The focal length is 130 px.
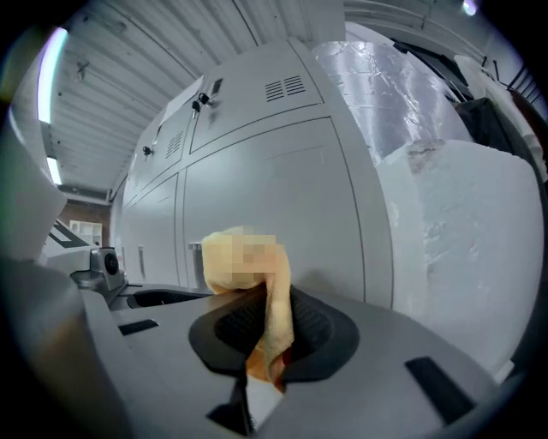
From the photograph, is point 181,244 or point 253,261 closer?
point 253,261

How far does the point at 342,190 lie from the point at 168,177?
1.131 feet

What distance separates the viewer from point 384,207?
0.110 metres

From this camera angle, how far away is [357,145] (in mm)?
123

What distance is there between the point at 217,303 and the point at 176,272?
8.21 inches

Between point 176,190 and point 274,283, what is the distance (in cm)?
25.6

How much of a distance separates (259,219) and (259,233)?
0.054 ft

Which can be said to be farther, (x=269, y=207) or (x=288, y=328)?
(x=269, y=207)

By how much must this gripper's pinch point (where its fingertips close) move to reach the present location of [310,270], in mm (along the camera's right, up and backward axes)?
(43, 1, -22)

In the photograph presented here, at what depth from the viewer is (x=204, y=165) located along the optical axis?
19.7cm

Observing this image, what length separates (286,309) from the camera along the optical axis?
9.2 cm

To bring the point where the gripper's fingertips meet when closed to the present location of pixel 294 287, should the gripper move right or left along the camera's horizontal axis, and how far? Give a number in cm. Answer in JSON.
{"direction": "right", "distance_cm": 2.2}

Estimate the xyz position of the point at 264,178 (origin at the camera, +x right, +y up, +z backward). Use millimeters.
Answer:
(-15, 52, -156)

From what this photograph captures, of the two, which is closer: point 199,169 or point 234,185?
point 234,185

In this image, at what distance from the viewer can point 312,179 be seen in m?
0.137

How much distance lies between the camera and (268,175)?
0.507 feet

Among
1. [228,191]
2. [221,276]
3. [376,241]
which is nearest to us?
[221,276]

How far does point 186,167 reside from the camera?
0.216 meters

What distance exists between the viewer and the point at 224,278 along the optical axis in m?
0.084

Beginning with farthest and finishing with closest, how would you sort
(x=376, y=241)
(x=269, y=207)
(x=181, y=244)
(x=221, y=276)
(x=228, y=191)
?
(x=181, y=244) > (x=228, y=191) > (x=269, y=207) > (x=376, y=241) > (x=221, y=276)

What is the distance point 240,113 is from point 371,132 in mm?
209

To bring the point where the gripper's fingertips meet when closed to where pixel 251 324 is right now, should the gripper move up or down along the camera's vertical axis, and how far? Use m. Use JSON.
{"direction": "down", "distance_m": 0.019}

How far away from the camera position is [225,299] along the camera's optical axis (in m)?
0.074

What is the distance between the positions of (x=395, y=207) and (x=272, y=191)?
128 millimetres

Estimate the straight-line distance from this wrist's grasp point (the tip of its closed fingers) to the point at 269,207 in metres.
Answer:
0.082

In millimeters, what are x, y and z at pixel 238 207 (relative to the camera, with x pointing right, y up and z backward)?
(-49, 17, -164)

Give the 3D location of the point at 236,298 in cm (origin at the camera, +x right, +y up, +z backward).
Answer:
(-2.7, -5.2, -7.8)
